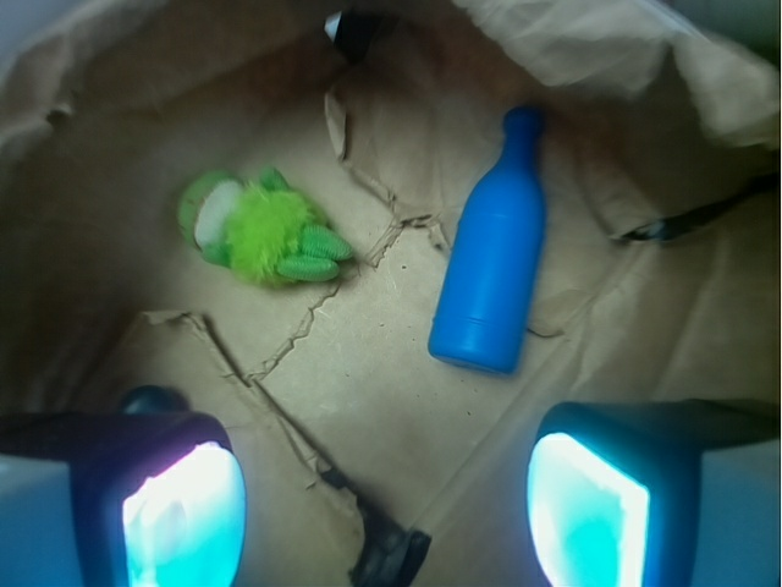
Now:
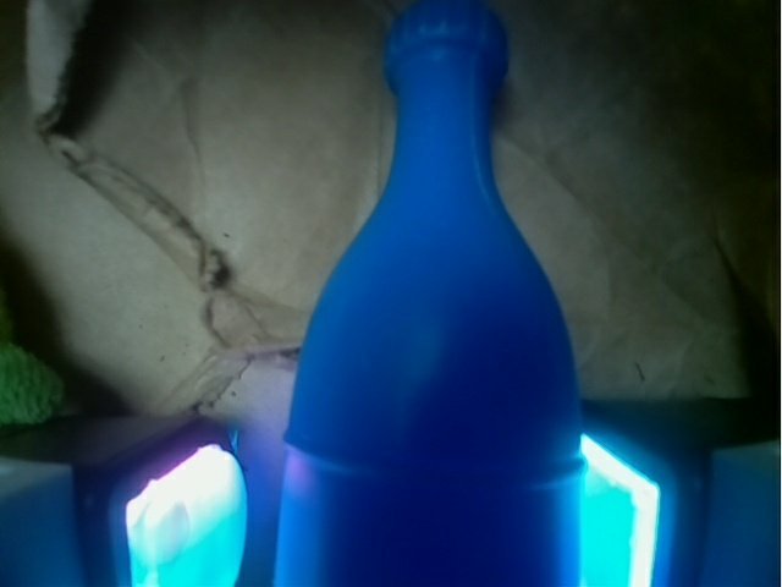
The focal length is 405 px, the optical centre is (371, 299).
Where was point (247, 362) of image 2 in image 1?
[403, 226]
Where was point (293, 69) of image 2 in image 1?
[404, 126]
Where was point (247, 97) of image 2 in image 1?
[390, 139]
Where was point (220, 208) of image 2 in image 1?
[388, 178]
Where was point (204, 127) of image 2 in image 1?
[378, 152]
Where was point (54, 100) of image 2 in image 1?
[342, 150]
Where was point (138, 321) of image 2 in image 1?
[364, 220]
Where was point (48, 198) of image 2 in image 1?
[324, 184]
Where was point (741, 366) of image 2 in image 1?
[584, 204]
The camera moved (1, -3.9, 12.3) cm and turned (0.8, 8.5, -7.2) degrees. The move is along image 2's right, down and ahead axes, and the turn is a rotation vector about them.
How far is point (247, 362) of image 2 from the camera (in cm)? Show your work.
In image 1: (403, 226)
Lens distortion: small
With the camera's turn undone = (403, 226) rotated by (-0.8, -8.5, 7.2) degrees = (351, 233)
Disparity in y = 233 - 362 = -129 px
Pixels from centre = 233 - 299 = -66 px
Depth = (focal length * move down - pixels from centre * move ahead) / disparity = (405 * (-3.9) - (-66) * 12.3) / (-129) = (-1579.5 - (-811.8)) / (-129) = -767.7 / (-129) = 6.0 cm
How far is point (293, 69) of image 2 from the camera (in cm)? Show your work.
In image 1: (404, 126)
Lens distortion: small
With the camera's turn undone = (404, 126) rotated by (-0.8, -8.5, 7.2) degrees = (365, 135)
Disparity in x = 365 - 293 = 72 px
Pixels from centre = 365 - 371 = -6 px
Depth = (focal length * move right - pixels from centre * move ahead) / disparity = (405 * 1 - (-6) * 12.3) / 72 = (405 - (-73.8)) / 72 = 478.8 / 72 = 6.7 cm
